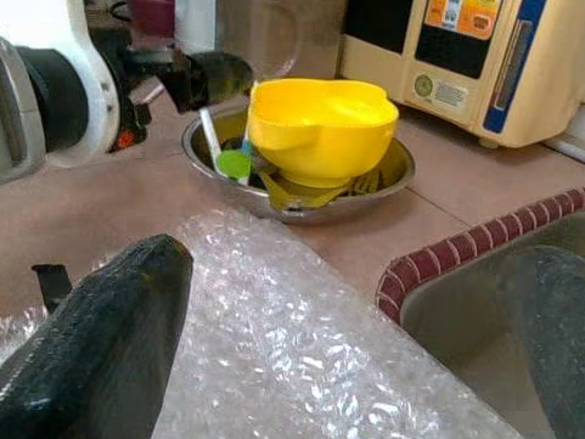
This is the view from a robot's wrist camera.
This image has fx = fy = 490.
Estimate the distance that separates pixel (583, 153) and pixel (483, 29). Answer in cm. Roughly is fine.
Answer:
~15 centimeters.
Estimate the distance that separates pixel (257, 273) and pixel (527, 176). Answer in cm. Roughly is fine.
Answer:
~30 centimeters.
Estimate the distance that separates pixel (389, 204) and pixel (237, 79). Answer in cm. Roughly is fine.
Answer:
~13 centimeters.
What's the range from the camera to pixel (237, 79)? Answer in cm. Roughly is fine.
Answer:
~28 centimeters.
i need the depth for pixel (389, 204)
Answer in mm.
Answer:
~339 millimeters.
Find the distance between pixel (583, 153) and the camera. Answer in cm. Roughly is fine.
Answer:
~44 centimeters.
